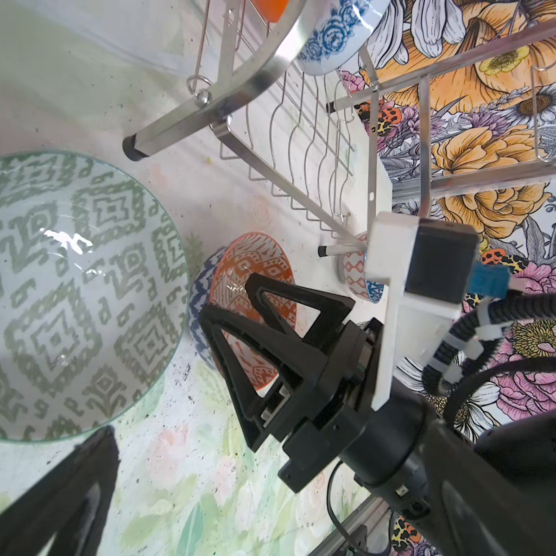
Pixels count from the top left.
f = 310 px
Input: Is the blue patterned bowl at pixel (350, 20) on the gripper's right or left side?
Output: right
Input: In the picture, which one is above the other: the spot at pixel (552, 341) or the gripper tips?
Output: the spot at pixel (552, 341)
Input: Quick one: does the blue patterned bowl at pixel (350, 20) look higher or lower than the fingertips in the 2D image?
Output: higher
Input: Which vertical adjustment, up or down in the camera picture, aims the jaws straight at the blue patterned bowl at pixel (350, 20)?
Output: up
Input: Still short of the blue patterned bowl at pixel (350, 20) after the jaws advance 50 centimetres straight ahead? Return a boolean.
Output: false
